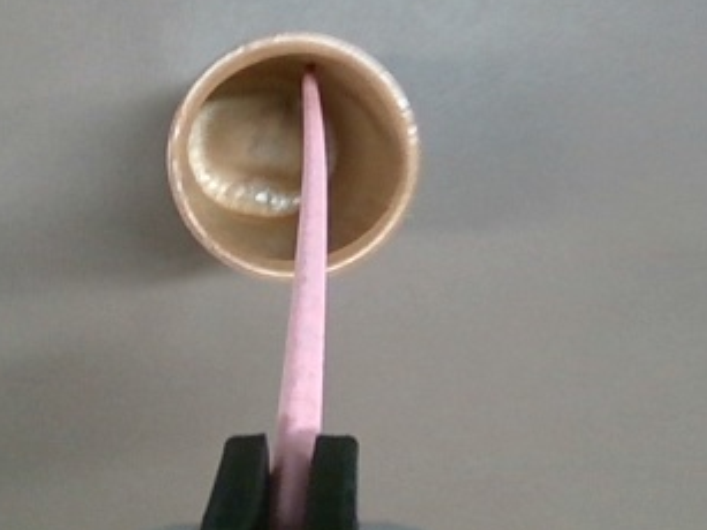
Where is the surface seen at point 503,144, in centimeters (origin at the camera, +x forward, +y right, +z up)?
(41.9, 7.1, 5.8)

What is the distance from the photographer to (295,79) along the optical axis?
36.4cm

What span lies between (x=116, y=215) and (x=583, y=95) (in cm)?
22.5

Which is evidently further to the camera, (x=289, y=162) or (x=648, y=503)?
(x=648, y=503)

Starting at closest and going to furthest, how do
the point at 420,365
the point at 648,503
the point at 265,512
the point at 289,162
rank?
the point at 265,512
the point at 289,162
the point at 420,365
the point at 648,503

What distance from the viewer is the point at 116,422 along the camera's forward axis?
0.411m

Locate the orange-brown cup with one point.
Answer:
(291, 162)

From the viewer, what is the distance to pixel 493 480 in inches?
17.62

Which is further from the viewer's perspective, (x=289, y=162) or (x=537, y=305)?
(x=537, y=305)

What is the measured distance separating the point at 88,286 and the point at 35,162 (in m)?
0.059

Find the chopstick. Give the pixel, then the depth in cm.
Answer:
[302, 342], 18.5 cm

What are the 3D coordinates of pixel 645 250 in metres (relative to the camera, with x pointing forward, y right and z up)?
(0.441, 0.144, 0.008)

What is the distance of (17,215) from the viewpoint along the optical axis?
1.271 feet

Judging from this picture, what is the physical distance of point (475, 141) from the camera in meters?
0.417

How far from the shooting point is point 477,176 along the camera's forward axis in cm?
42.0

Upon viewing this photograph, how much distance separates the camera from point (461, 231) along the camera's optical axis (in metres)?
0.423

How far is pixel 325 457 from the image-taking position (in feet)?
0.505

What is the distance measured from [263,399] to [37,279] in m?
0.115

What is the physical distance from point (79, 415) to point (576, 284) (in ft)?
0.788
